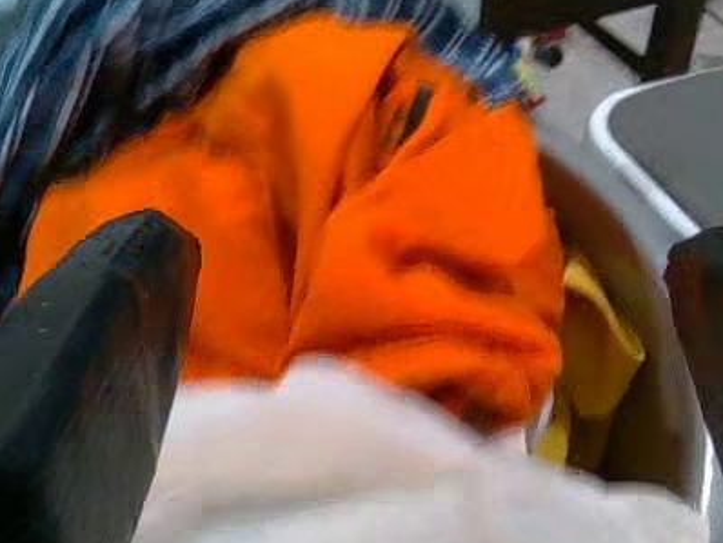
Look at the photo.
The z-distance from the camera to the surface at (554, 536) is 15.4cm.
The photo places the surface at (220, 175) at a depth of 23.6cm.
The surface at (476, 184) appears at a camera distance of 21.3cm.
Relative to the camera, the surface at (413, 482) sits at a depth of 15.3cm.
